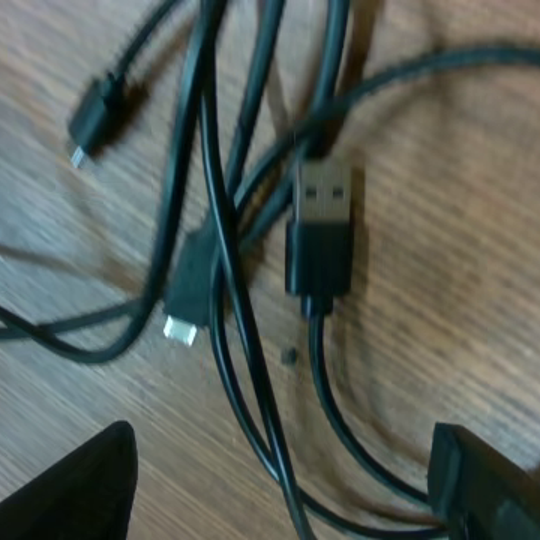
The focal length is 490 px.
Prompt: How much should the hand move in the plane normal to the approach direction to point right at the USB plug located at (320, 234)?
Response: Right 6 millimeters / up 34 millimeters

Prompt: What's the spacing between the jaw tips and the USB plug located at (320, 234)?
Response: Approximately 44 millimeters

